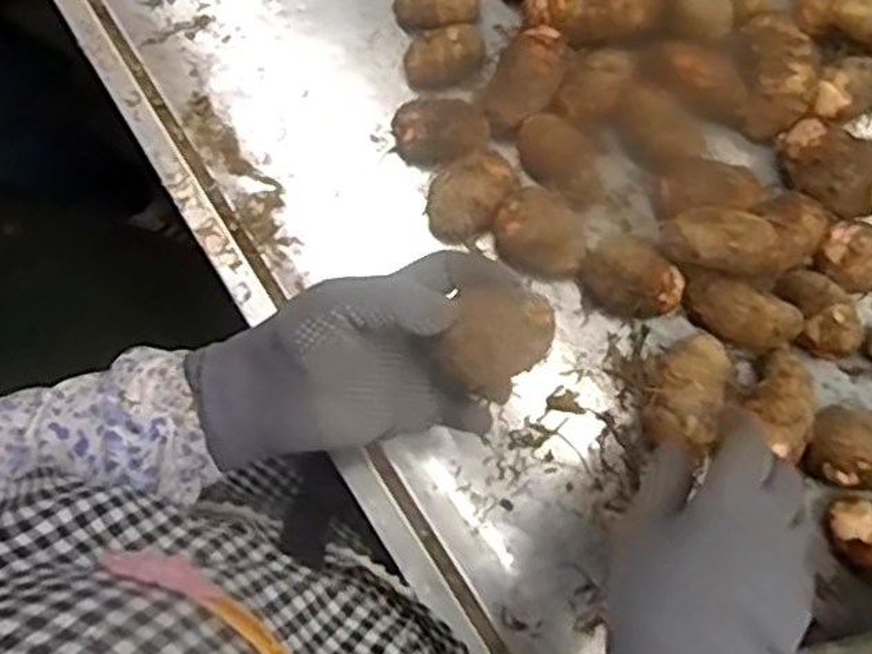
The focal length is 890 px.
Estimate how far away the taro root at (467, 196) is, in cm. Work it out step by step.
Edge pixels: (498, 151), (437, 239)
Physical span ≈ 6.9 cm
Span in pixels = √((498 − 437)² + (239 − 151)²) = 107 px
Distance from the camera = focal length × physical span ÷ span in pixels = 890 × 6.9 ÷ 107 = 57.4 cm
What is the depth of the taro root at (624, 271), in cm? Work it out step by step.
Edge pixels: (577, 279), (684, 279)
Physical span ≈ 6.6 cm
Span in pixels = 684 − 577 = 107 px
Distance from the camera = focal length × physical span ÷ span in pixels = 890 × 6.6 ÷ 107 = 54.9 cm
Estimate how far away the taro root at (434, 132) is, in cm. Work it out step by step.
Edge pixels: (391, 132), (490, 132)
Physical span ≈ 6.5 cm
Span in pixels = 490 − 391 = 99 px
Distance from the camera = focal length × physical span ÷ span in pixels = 890 × 6.5 ÷ 99 = 58.4 cm
